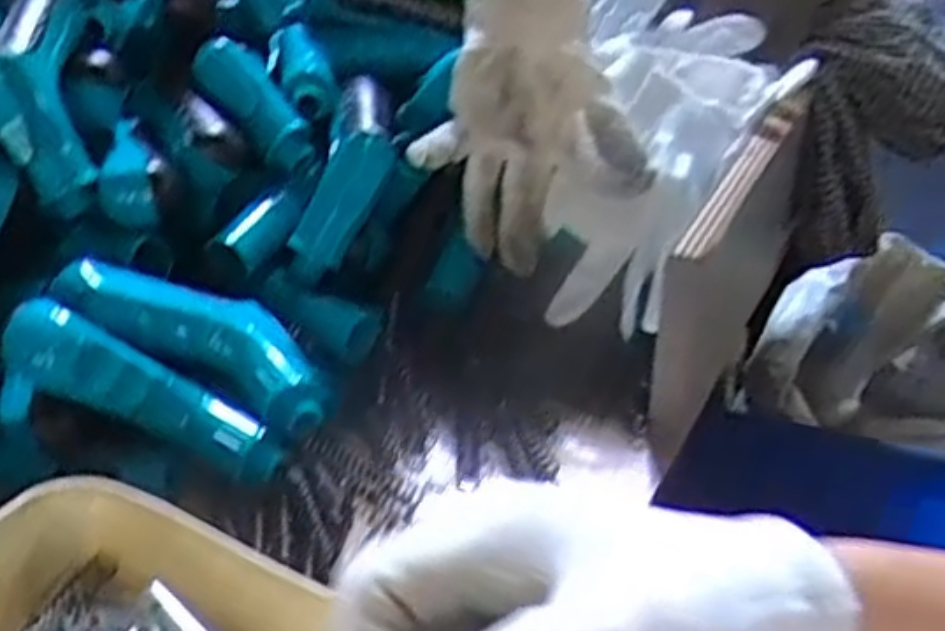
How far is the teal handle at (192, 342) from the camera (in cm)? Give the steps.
Edges: (68, 265), (324, 414)
True span ~ 15.2 cm
Span in pixels = sqrt((324 - 68)**2 + (414 - 265)**2) = 296 px
Focal length ~ 1090 px
Depth = focal length * true span / span in pixels = 1090 * 15.2 / 296 = 56.0 cm
